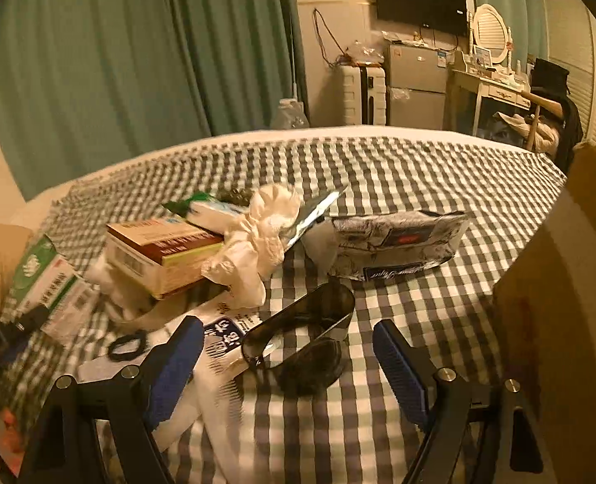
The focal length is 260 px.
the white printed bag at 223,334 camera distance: 170 mm
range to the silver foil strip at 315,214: 208 mm
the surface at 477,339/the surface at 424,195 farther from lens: the surface at 424,195
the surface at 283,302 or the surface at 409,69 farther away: the surface at 409,69
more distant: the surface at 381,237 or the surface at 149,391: the surface at 381,237
